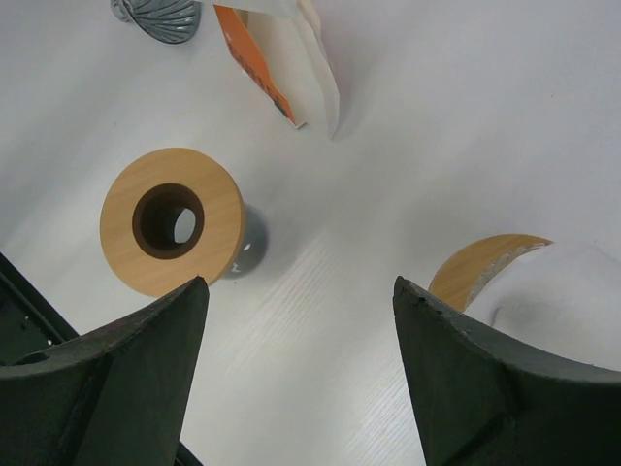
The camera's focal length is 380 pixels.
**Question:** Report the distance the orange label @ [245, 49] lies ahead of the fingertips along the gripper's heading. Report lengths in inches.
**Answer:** ~12.5 in

